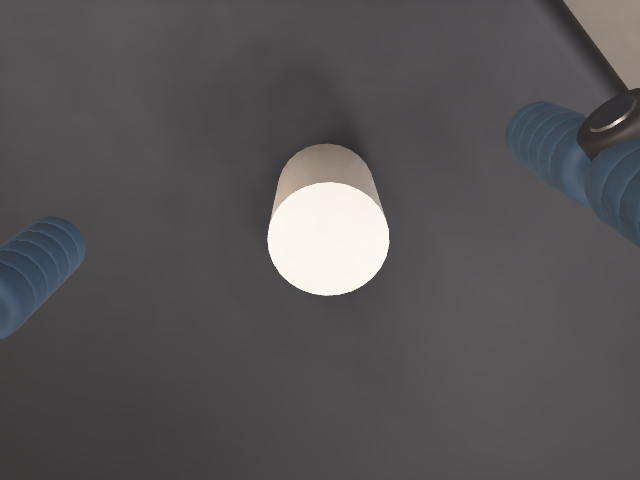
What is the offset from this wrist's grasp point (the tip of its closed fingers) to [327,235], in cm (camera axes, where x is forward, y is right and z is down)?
(1.2, 0.2, -2.1)

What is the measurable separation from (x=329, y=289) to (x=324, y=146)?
2.24 inches

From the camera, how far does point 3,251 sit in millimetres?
131

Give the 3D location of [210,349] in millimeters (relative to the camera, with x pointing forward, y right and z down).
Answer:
(249, -45, 45)

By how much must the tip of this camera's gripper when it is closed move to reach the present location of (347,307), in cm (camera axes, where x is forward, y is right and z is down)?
(7.7, 1.1, 0.8)

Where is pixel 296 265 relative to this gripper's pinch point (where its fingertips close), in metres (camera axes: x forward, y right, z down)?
(0.015, -0.007, -0.012)

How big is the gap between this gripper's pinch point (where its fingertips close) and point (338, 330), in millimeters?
83

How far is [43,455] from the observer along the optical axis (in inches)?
10.60

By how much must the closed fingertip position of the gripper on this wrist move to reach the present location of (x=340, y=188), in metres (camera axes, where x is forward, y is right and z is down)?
(0.006, 0.006, -0.034)

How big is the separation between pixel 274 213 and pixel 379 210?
0.030 m

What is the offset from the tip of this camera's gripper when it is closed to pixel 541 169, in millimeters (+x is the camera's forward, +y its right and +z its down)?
(-41, 46, -34)

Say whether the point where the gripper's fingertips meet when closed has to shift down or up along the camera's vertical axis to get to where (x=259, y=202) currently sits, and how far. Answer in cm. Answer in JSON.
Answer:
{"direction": "up", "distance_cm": 3.4}

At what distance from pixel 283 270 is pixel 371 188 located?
0.038 m

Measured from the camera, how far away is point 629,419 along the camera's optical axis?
0.865ft

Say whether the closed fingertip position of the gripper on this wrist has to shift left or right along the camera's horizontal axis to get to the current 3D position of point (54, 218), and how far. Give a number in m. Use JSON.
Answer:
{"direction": "left", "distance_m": 0.067}

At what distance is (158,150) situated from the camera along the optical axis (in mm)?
218

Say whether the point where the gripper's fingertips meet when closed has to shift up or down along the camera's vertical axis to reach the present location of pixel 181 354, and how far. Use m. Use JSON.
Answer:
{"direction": "down", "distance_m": 0.028}

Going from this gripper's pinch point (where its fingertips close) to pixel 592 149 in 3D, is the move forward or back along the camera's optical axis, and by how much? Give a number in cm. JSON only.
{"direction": "back", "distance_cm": 6.0}

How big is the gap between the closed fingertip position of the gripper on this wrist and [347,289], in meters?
0.020

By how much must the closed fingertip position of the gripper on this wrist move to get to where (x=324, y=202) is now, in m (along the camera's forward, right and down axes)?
(0.008, 0.001, -0.030)
